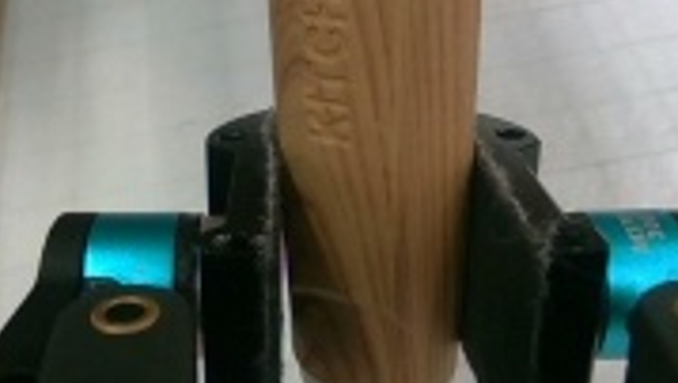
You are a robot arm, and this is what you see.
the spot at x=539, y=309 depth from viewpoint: 8 centimeters
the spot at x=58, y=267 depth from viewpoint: 8 centimeters
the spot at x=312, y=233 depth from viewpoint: 9 centimeters
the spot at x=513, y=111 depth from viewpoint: 24 centimeters
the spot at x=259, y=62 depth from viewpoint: 25 centimeters
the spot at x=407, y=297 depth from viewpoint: 9 centimeters
